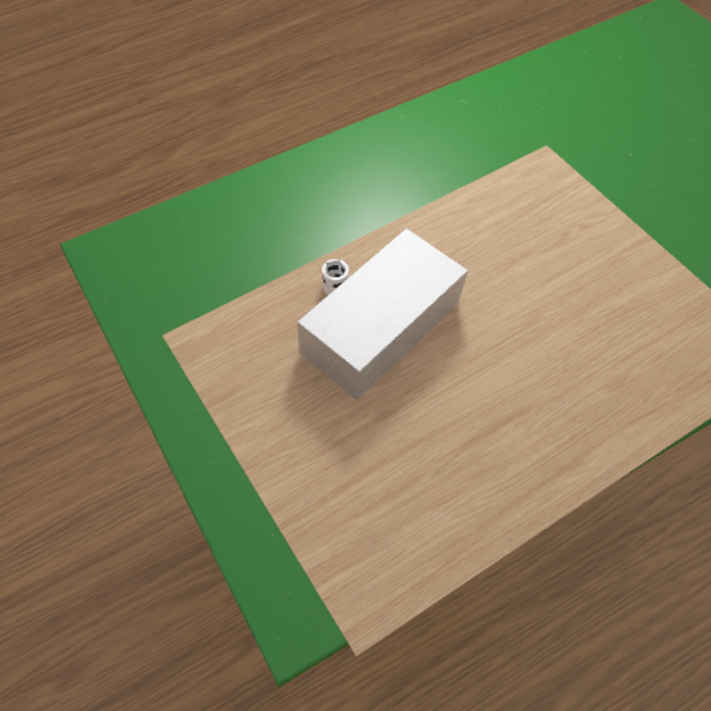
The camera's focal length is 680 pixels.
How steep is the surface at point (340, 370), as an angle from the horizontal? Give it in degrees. 90
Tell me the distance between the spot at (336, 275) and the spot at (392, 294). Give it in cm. 11.5
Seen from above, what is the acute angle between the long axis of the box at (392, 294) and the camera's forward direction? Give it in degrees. 38
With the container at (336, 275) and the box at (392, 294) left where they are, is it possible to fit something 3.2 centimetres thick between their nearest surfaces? No.
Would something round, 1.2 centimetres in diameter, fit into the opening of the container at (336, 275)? Yes.
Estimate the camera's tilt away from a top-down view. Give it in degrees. 31
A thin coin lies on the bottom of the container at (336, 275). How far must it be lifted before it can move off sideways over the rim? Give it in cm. 3.2
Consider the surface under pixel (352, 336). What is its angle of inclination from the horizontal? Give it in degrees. 0
